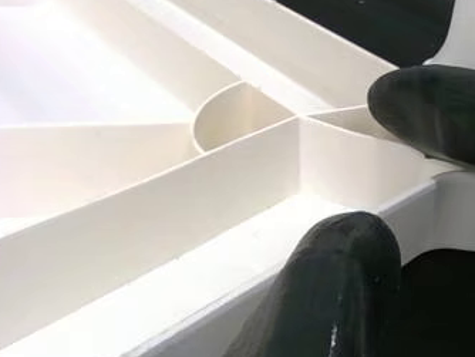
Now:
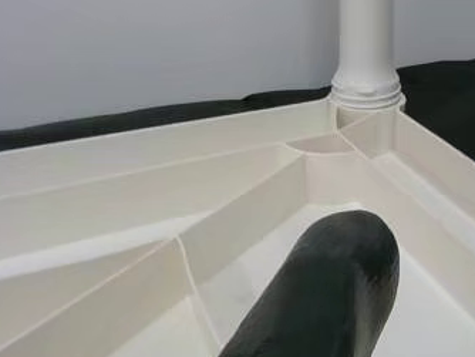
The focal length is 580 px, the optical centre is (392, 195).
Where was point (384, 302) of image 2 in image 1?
on the gripper
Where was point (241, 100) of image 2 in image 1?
out of view
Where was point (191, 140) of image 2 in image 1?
out of view
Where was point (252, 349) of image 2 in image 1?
on the gripper
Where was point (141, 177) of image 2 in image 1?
out of view
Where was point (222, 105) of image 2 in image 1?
out of view
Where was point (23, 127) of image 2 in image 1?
out of view
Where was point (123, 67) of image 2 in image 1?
out of view
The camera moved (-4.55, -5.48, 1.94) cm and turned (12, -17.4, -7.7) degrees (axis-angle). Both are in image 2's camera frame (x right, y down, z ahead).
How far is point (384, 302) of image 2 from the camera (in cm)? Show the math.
Match in image 1: it moves with the camera, so can't triangulate
Estimated depth ≈ 9.2 cm
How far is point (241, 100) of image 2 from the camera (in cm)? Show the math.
Match in image 1: out of view, so can't triangulate
Estimated depth ≈ 46.6 cm
